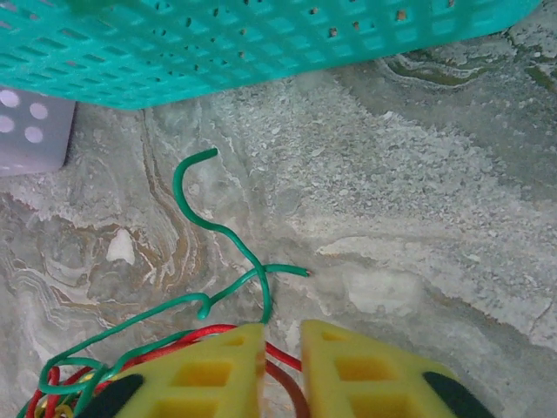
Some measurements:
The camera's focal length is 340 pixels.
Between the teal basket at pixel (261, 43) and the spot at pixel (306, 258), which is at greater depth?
the spot at pixel (306, 258)
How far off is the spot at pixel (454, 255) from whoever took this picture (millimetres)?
~108 millimetres
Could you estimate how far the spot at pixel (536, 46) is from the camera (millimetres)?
~108 millimetres
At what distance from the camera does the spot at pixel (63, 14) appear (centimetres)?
~8.5 centimetres
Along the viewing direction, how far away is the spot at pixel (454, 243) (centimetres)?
~10.9 centimetres
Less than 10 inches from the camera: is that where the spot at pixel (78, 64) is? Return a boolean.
true
